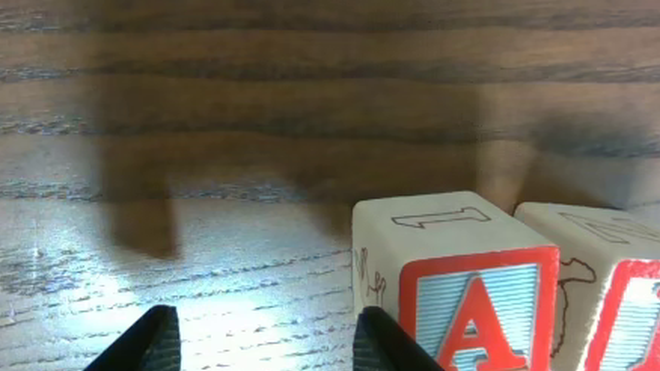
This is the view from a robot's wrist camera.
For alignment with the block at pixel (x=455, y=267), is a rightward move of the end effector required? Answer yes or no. Yes.
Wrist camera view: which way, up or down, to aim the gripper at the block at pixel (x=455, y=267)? up
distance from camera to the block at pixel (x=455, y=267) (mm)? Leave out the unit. 83
